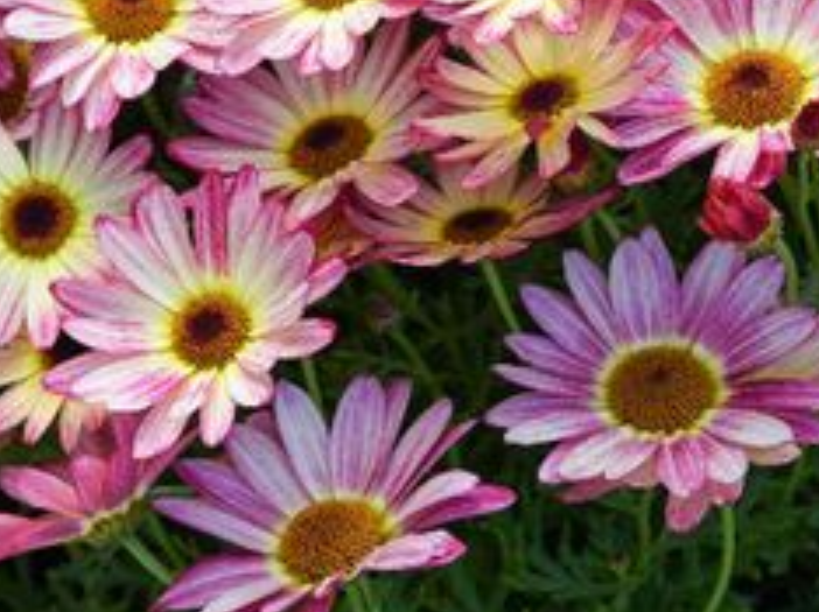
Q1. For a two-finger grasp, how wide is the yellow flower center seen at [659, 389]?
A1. 0.019 m.

